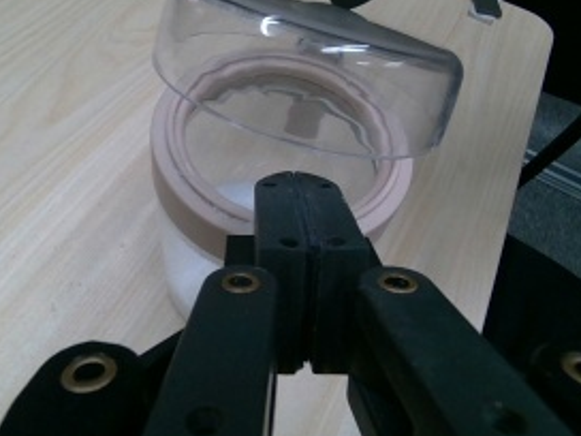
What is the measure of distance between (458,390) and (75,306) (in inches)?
6.99

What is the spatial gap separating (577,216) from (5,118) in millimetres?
1277

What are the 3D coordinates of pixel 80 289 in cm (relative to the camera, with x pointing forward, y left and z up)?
(19.6, 9.2, -3.1)

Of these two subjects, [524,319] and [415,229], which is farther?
[524,319]

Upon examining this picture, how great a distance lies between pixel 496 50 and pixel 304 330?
334mm

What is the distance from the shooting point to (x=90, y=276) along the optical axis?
0.20 metres

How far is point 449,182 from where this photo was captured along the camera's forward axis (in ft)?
0.88

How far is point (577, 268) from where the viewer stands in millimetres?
1104

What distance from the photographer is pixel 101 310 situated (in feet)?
0.63

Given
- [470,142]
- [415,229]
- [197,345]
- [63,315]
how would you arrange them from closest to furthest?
[197,345] < [63,315] < [415,229] < [470,142]

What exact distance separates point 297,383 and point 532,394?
5.93 inches

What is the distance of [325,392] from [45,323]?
0.12 metres

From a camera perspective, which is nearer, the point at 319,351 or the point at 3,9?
the point at 319,351

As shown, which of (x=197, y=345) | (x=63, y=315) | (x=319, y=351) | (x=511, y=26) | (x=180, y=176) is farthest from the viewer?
(x=511, y=26)

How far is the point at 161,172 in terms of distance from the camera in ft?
0.41

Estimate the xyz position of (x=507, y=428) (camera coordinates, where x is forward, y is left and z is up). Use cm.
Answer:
(5.0, -2.2, -2.2)

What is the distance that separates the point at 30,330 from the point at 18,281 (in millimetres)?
24

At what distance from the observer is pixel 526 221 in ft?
3.78

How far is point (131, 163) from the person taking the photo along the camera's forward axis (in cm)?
23.6

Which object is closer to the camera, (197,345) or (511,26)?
(197,345)

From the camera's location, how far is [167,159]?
12.6 cm

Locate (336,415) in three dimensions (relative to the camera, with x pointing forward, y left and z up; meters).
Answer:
(0.190, -0.018, -0.080)

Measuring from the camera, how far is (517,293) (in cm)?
34.1
